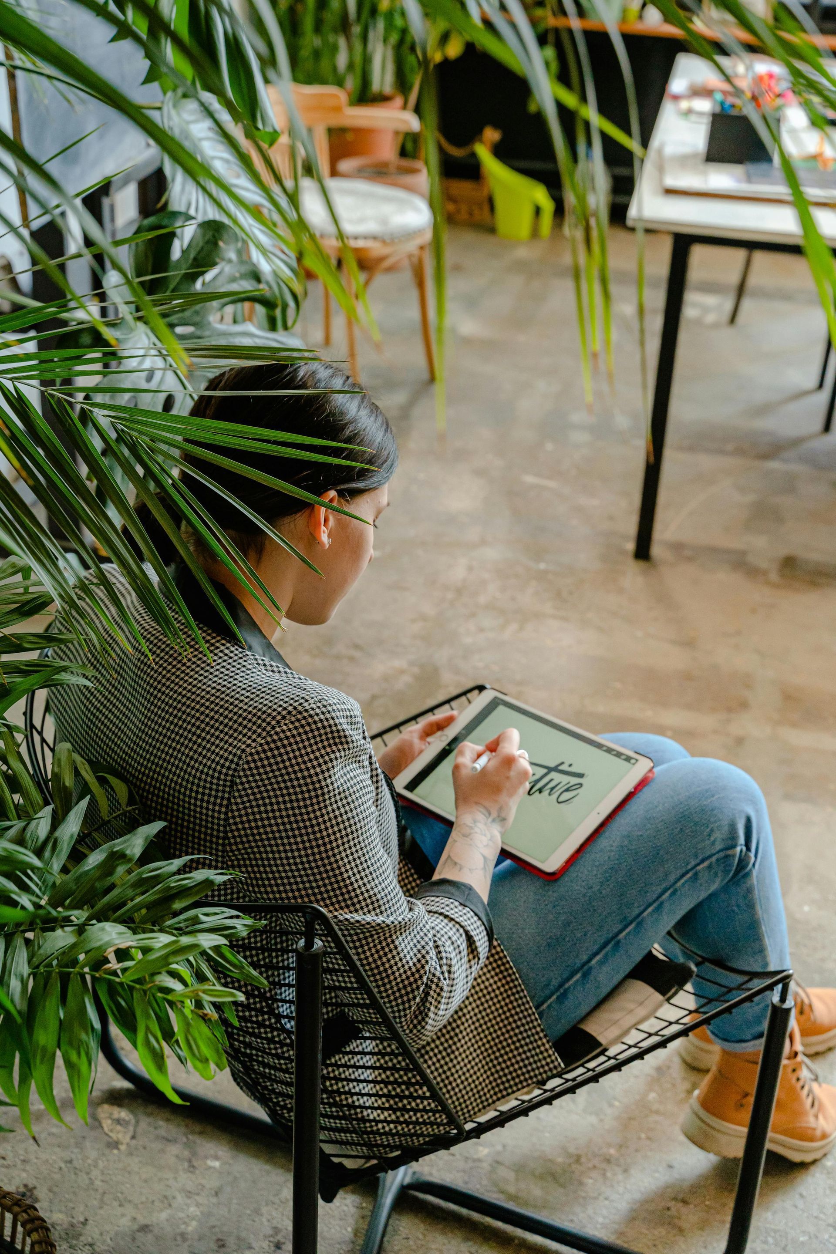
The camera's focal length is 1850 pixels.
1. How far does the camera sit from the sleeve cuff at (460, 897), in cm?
Maybe 168.1 centimetres.
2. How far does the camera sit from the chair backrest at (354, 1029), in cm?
Maybe 162.8 centimetres.
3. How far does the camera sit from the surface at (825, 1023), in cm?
Maybe 218.5 centimetres.
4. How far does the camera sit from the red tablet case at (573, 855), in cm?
Maybe 180.7 centimetres.
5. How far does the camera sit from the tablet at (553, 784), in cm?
Maybe 189.0 centimetres.
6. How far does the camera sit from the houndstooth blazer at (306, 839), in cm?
Maybe 152.9 centimetres.
